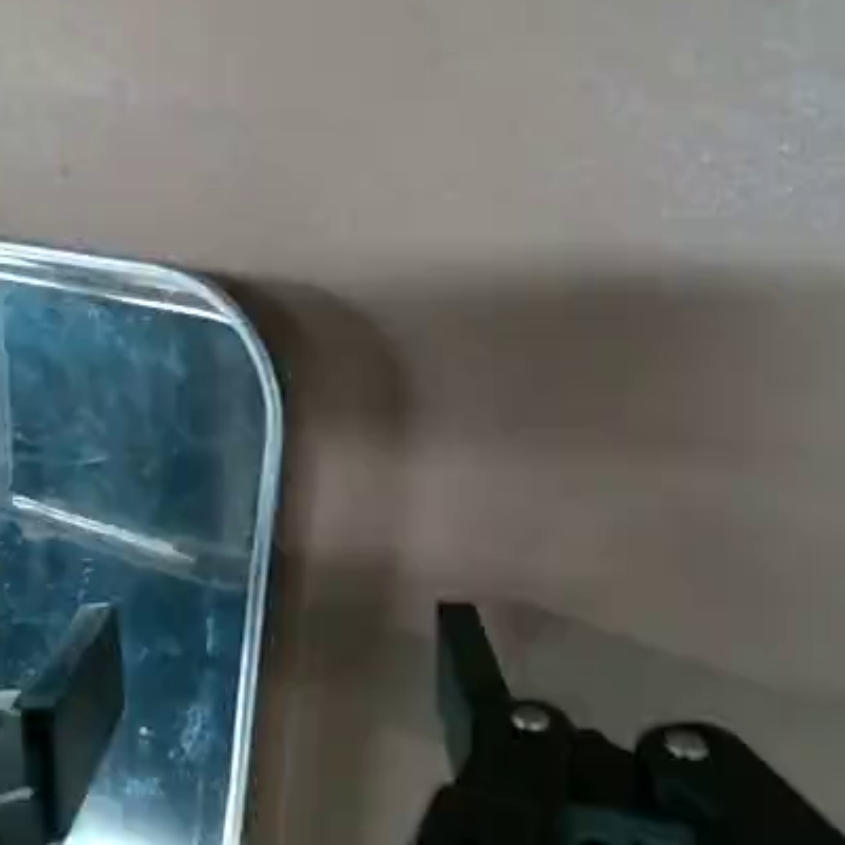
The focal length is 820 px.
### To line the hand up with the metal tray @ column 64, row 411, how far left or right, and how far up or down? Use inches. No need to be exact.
The sideways and vertical offset from the gripper's axis to the metal tray @ column 64, row 411 is 2 in left and 1 in up.

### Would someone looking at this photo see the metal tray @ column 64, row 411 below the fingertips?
No.

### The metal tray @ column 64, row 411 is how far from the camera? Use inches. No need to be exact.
The camera sees the metal tray @ column 64, row 411 at a depth of 7 in.

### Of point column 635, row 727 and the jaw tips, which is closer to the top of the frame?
The jaw tips are closer to the top edge than point column 635, row 727.

